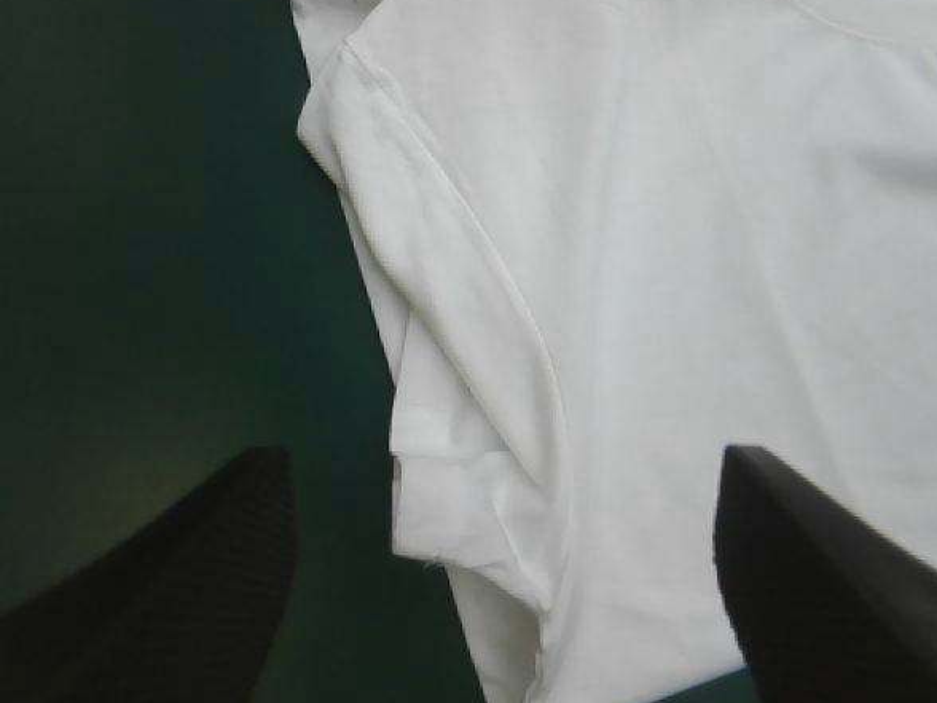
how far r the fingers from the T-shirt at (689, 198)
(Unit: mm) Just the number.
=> 230
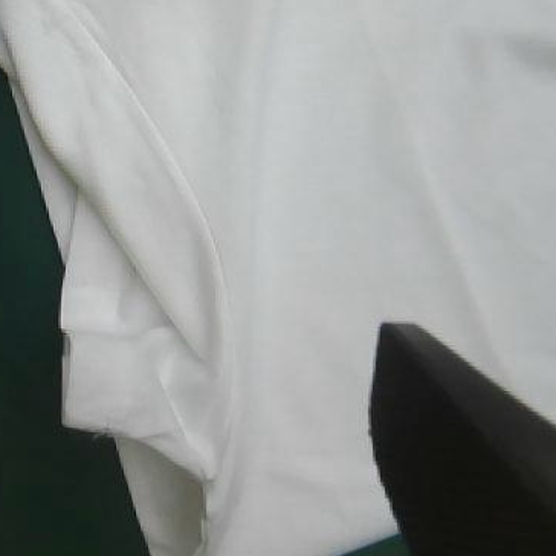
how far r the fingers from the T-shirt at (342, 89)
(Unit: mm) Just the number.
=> 229
